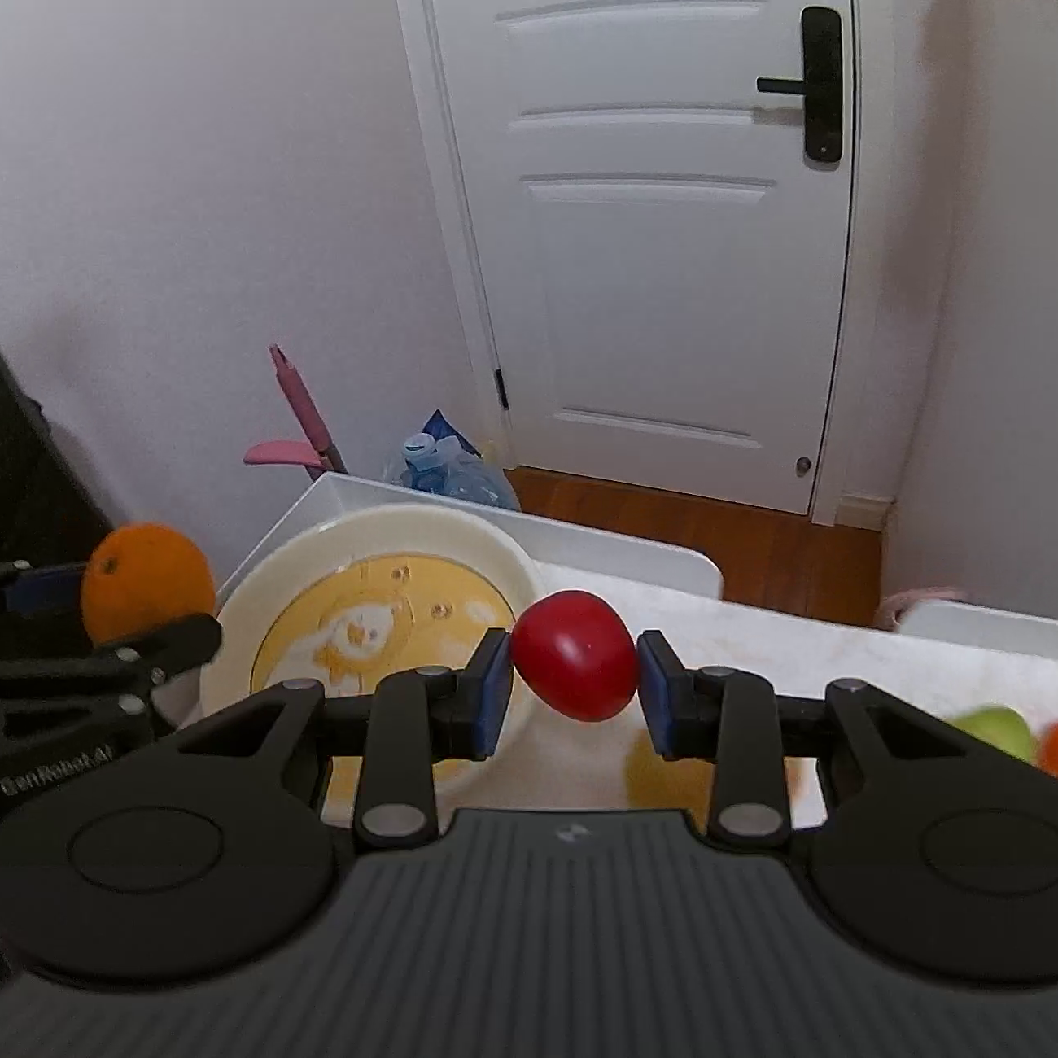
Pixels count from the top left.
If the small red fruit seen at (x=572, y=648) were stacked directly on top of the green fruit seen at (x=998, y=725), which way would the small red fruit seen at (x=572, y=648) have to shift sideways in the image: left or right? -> right
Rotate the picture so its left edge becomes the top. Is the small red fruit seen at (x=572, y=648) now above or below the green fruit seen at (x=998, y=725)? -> above
